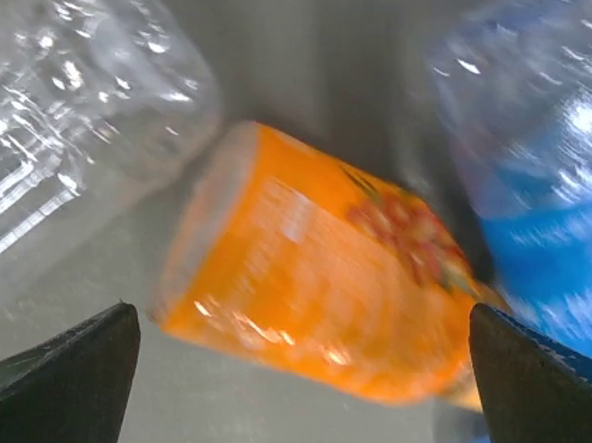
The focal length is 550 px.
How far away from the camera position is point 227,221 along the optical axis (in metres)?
0.13

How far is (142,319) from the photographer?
20.3cm

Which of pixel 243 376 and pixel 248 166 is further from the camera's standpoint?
pixel 243 376

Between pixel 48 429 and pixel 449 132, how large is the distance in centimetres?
11.6

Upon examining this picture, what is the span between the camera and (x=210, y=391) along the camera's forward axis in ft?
0.70

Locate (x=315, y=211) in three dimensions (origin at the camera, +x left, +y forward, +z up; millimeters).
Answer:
(-5, 143, 2)

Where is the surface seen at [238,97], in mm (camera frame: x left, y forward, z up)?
(18, 177, 39)

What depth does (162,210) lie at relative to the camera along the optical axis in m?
0.19

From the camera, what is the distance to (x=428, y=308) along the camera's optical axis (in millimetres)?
153

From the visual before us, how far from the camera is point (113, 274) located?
19.6 centimetres

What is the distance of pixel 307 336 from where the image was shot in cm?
13.5

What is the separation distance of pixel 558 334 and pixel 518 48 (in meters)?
0.07

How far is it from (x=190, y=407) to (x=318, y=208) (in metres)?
0.12

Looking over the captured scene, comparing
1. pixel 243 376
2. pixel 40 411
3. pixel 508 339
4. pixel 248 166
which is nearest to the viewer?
pixel 40 411

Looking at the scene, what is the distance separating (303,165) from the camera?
14.9 cm

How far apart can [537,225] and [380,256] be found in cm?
4.1

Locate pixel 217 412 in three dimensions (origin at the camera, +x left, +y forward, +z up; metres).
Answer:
(0.031, 0.218, -0.076)

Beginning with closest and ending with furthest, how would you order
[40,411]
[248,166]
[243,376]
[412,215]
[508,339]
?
[40,411] < [508,339] < [248,166] < [412,215] < [243,376]

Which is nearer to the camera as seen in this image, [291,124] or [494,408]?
[494,408]

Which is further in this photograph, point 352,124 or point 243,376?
point 243,376

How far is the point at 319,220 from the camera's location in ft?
0.47

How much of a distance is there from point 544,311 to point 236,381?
0.394 ft

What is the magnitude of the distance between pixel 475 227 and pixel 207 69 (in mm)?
106
